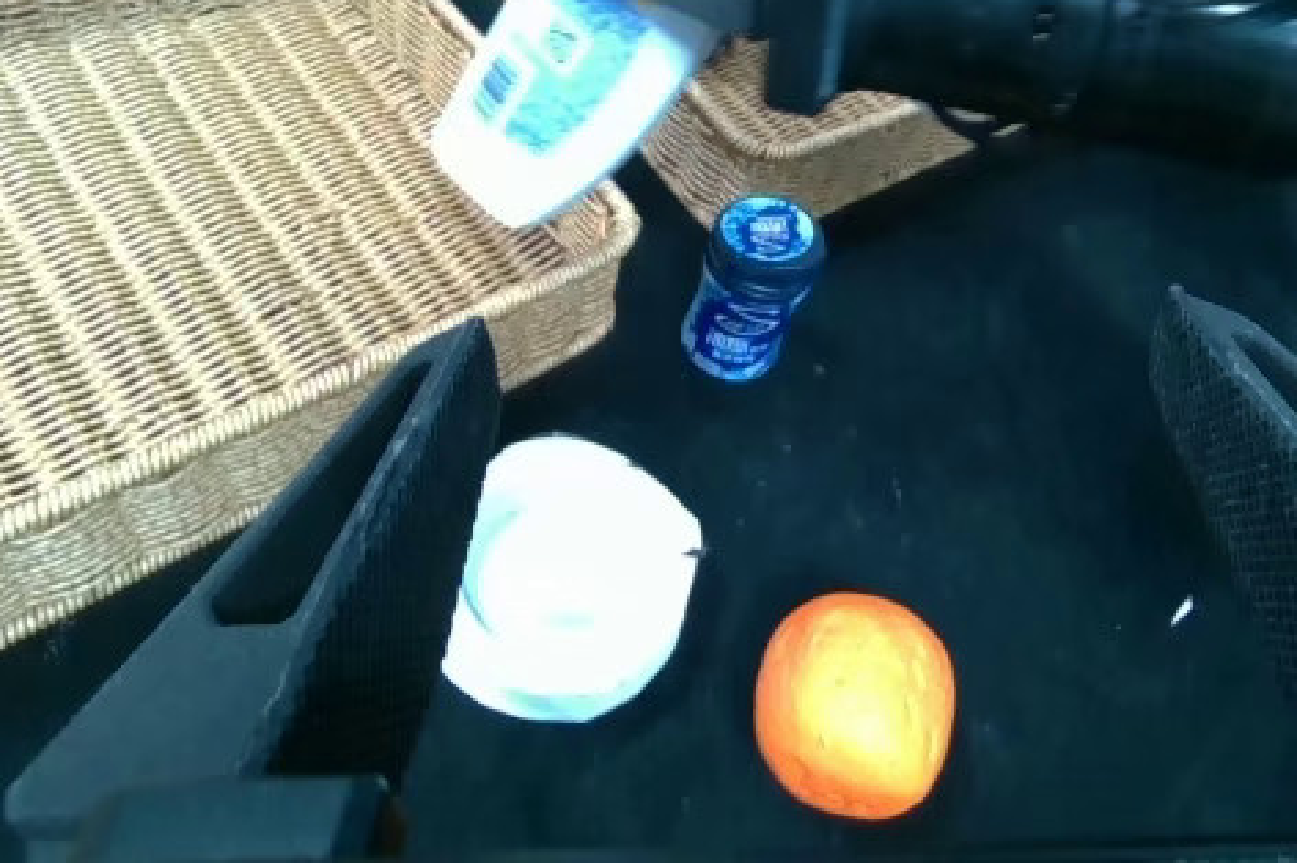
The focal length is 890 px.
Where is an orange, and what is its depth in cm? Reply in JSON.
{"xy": [858, 669], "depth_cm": 29.7}
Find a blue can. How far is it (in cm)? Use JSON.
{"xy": [765, 240], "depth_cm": 38.0}
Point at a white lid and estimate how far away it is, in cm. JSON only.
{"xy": [583, 537], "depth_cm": 34.6}
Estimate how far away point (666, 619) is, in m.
0.33
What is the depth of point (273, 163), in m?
0.42
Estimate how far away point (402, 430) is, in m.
0.10
